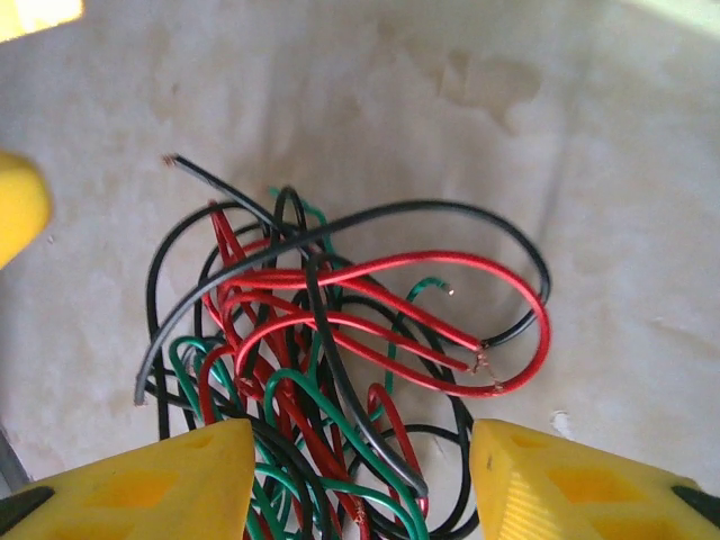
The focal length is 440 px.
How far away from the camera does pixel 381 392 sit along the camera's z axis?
146 mm

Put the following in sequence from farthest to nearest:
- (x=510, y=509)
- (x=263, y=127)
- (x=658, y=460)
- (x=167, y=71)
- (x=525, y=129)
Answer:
(x=167, y=71) > (x=263, y=127) > (x=525, y=129) > (x=658, y=460) > (x=510, y=509)

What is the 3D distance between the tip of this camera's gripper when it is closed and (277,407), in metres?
0.067

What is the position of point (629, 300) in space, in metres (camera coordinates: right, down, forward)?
(0.089, 0.009, 0.145)

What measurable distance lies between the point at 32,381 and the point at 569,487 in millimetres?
258

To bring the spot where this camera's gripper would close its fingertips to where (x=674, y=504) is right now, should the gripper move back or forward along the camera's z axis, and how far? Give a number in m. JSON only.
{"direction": "back", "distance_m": 0.034}

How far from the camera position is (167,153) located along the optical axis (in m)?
0.221

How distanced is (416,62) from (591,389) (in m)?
0.142

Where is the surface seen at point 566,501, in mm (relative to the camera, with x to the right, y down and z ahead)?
(29, 31, 61)

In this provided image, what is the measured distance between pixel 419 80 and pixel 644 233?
103mm

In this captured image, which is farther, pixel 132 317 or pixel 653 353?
pixel 132 317

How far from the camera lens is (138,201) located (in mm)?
222

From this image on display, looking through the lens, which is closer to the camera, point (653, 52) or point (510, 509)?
point (510, 509)

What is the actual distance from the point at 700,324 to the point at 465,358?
74 millimetres

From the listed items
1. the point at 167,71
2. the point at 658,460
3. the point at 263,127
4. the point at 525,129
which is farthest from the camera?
the point at 167,71

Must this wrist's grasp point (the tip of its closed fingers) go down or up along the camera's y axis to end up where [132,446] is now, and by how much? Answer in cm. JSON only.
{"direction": "down", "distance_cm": 4.3}

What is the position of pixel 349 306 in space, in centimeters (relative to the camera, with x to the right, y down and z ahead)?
(-0.4, 1.3, 17.6)

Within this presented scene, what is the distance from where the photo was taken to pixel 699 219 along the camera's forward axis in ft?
0.465

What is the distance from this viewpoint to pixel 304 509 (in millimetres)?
138

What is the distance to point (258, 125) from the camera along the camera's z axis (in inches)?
8.06

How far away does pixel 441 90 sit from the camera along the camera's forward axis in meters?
0.178

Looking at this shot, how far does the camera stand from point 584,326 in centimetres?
14.8

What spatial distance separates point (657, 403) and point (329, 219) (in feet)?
0.437

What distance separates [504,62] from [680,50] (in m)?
0.058

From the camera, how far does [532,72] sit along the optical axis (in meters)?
0.166

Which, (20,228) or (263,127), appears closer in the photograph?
(20,228)

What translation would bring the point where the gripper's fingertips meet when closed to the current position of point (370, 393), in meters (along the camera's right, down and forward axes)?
(0.003, 0.007, 0.065)
